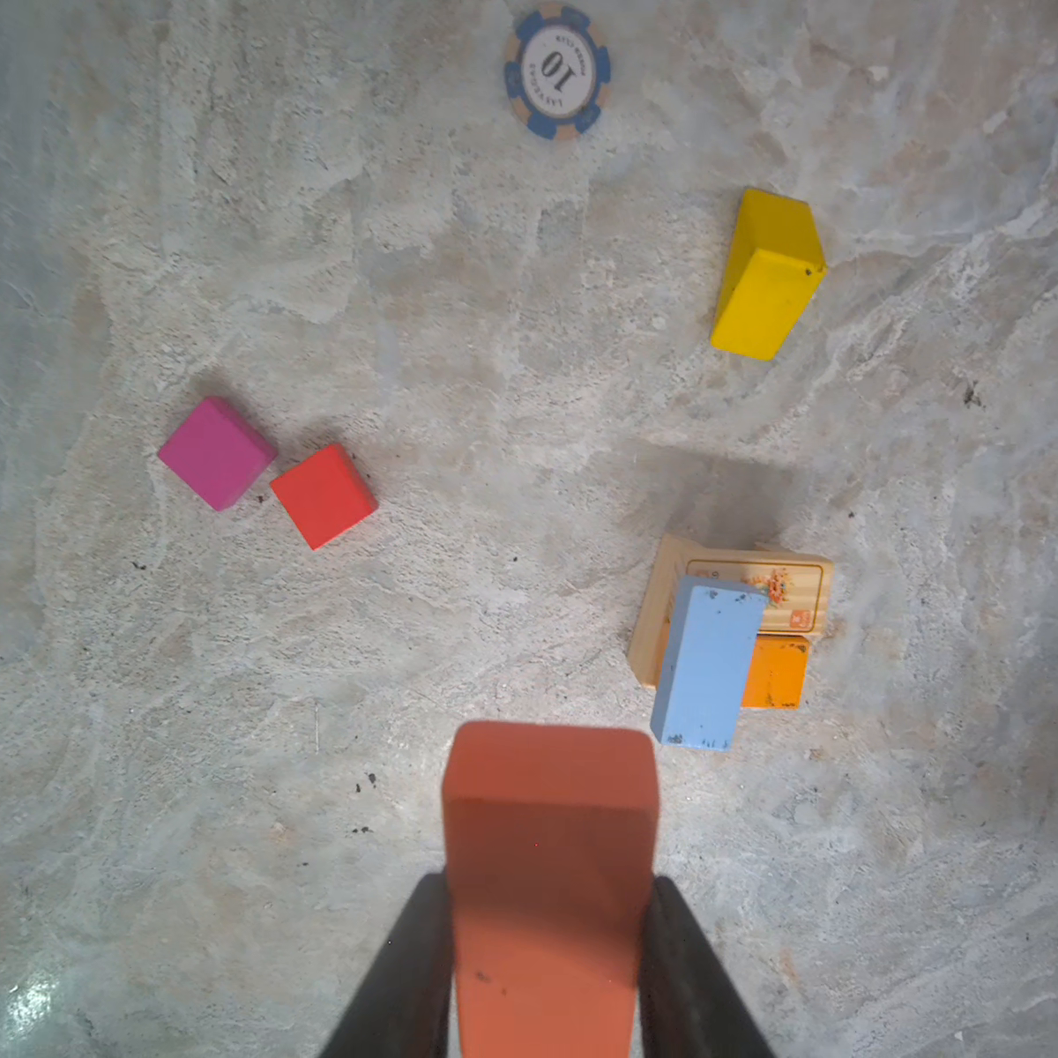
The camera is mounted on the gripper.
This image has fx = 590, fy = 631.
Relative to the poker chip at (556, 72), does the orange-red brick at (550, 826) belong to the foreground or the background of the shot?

the foreground

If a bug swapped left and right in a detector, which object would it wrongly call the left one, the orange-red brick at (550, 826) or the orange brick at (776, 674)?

the orange brick

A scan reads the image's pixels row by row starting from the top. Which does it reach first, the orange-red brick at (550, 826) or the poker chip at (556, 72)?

the poker chip

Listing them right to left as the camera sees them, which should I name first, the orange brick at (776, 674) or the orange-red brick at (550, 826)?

the orange brick

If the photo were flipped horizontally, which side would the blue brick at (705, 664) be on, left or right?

left

